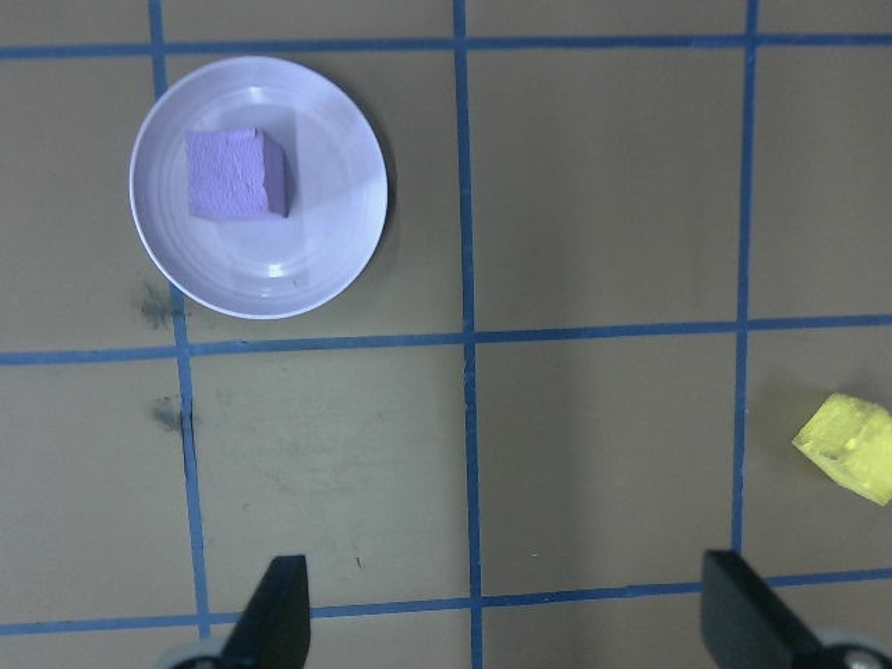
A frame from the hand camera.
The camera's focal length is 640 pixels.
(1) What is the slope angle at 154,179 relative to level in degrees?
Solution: 34
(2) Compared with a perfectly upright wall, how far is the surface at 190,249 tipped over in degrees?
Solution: 70
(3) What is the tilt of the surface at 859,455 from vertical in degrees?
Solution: 84
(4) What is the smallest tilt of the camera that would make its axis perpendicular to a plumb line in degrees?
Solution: 83
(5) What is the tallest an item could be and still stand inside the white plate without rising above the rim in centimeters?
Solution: 2
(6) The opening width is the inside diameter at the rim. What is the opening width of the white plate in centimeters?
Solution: 19
